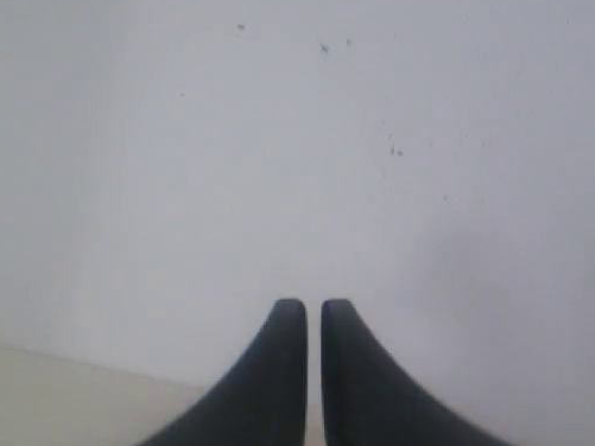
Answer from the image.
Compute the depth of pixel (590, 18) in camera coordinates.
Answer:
around 53.3 cm
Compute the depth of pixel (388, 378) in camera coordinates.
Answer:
around 8.3 cm
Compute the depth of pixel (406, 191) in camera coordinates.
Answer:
around 58.4 cm
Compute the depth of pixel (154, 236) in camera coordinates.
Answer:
around 62.4 cm
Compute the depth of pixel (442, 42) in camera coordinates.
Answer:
around 55.0 cm
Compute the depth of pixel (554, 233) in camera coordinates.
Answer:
around 57.7 cm
